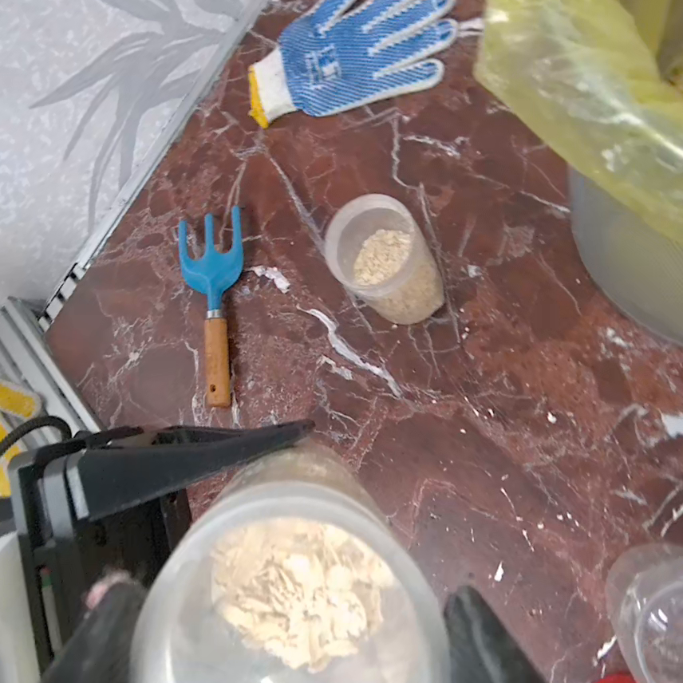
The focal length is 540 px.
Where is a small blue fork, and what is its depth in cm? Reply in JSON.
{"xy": [210, 272], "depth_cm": 54.4}
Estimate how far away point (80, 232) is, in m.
0.722
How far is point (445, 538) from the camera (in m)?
0.417
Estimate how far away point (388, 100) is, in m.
0.523
